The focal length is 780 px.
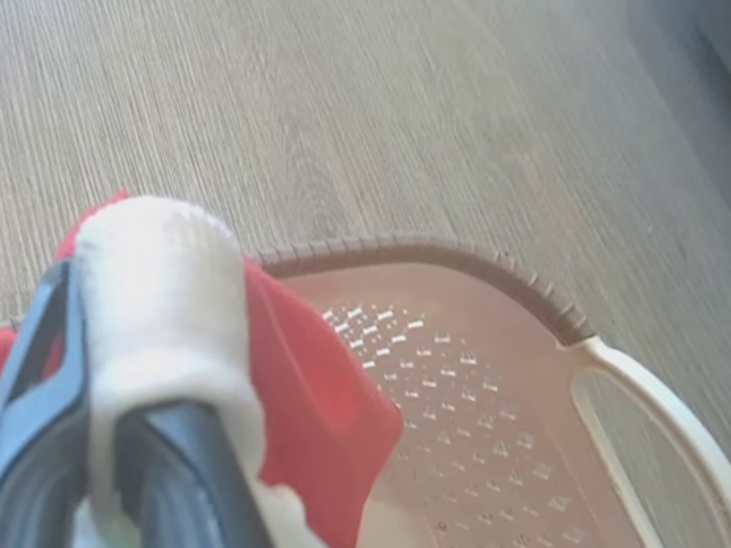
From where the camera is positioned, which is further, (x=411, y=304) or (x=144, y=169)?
(x=144, y=169)

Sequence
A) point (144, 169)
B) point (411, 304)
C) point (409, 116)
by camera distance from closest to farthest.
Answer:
point (411, 304) → point (144, 169) → point (409, 116)

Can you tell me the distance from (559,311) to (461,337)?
0.044m

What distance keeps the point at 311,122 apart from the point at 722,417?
0.286 m

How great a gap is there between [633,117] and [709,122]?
5.7 centimetres

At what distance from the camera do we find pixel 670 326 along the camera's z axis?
531mm

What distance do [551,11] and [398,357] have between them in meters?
0.350

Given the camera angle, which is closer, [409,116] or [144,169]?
[144,169]

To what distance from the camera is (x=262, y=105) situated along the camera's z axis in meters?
0.488

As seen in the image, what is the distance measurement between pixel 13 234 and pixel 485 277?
0.251 metres

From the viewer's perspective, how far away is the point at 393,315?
0.336m

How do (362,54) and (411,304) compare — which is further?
(362,54)

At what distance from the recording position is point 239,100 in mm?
483

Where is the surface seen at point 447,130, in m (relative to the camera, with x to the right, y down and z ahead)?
(0.050, -0.094, 0.530)

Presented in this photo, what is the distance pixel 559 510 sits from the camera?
343 mm

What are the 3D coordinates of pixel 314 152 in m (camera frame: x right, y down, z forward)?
(-0.031, -0.075, 0.489)

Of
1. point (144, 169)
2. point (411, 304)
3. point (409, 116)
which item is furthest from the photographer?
point (409, 116)

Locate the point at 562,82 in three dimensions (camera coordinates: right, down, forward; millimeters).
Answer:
(130, -132, 577)

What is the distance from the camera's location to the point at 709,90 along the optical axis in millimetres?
620

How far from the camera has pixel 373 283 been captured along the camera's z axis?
31.3 cm

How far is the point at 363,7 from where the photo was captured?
21.46 inches

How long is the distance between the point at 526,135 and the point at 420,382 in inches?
9.39

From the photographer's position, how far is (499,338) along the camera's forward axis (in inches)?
12.99
